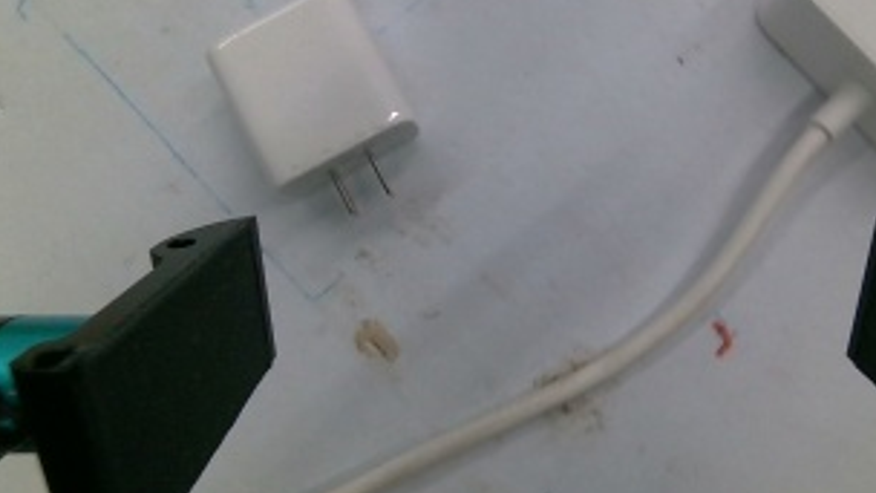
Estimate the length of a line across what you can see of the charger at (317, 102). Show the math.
Real size ≈ 5.1 cm
Edge pixels: (273, 15), (352, 169)
Apparent size = √((352 − 273)² + (169 − 15)²) = 173 px
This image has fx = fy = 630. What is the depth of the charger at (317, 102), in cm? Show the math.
Distance from the camera = focal length × real size / apparent size = 630 × 5.1 / 173 = 18.6 cm
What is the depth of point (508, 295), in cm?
20.6
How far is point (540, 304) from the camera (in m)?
0.21
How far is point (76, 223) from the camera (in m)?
0.21
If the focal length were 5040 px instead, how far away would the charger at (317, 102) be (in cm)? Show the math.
Distance from the camera = focal length × real size / apparent size = 5040 × 5.1 / 173 = 148.6 cm
